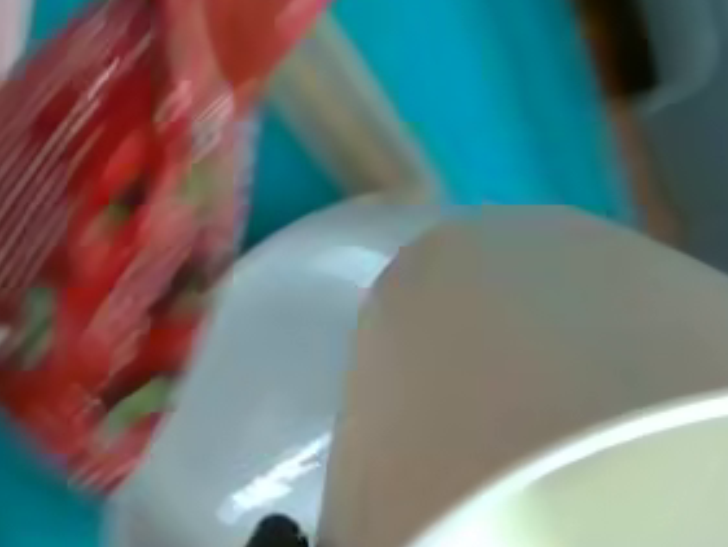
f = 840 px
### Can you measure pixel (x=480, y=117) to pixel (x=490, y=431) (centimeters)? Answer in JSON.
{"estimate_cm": 17.1}

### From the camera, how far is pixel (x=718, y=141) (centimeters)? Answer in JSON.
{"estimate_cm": 24.0}

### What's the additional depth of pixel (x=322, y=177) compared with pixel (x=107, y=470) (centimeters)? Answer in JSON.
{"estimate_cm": 7.8}

